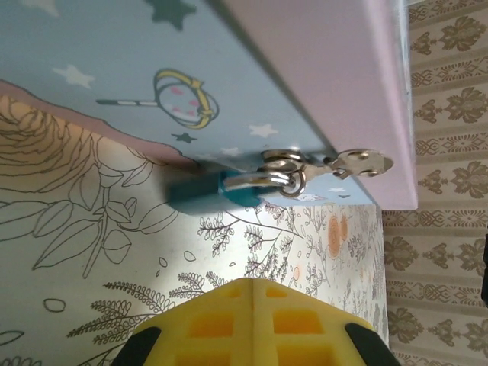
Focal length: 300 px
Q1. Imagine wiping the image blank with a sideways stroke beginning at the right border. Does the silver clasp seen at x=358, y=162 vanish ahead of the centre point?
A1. yes

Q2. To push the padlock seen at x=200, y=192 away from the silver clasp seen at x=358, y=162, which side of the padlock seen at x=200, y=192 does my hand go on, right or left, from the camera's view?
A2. right

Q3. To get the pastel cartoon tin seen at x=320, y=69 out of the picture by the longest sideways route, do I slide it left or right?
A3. left

